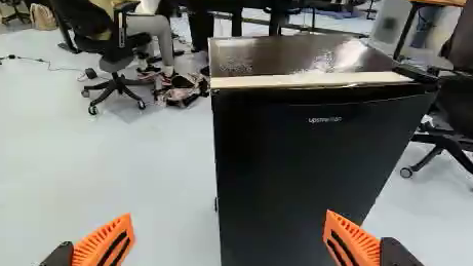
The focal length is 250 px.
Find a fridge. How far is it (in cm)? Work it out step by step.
Pixel: (307, 180)
Edges: (215, 161), (401, 154)
Apparent span = sqrt((401 - 215)^2 + (161 - 154)^2) = 186 px
Real span ≈ 45.2 cm
Depth = focal length * real span / apparent span = 250 * 45.2 / 186 = 60.8 cm
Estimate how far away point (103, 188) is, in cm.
137.9
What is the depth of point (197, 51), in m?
3.414
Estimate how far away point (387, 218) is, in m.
1.193
